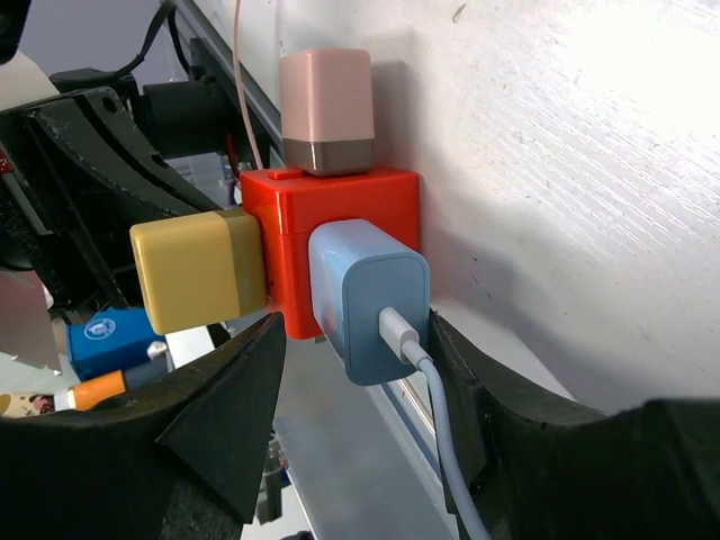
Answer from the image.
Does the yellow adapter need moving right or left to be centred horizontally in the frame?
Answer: Right.
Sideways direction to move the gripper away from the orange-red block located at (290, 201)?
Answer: Right.
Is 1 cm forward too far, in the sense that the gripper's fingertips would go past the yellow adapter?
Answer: No.
